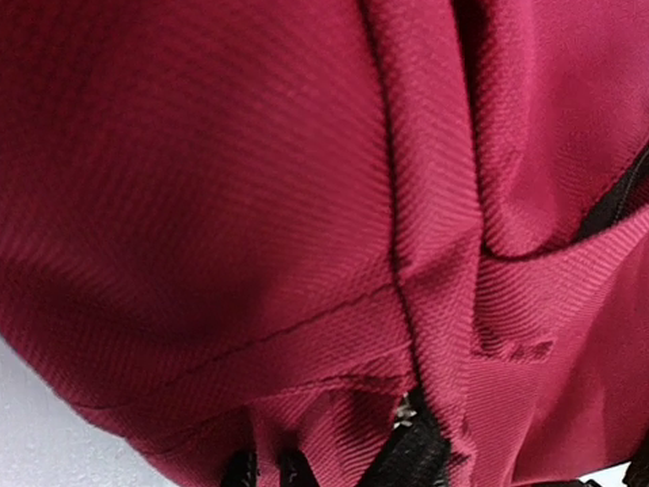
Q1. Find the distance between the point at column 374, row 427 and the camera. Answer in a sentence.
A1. It's 9.5 cm away.

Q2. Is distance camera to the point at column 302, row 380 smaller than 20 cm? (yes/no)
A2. yes

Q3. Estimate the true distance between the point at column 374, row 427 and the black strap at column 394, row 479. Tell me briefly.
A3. Estimated: 1.2 cm.

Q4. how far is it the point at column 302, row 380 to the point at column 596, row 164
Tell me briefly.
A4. About 10.5 cm.

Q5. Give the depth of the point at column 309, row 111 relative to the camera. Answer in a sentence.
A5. The point at column 309, row 111 sits about 6.4 cm away.

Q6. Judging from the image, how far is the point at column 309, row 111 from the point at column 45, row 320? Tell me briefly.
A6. Just about 5.0 cm.

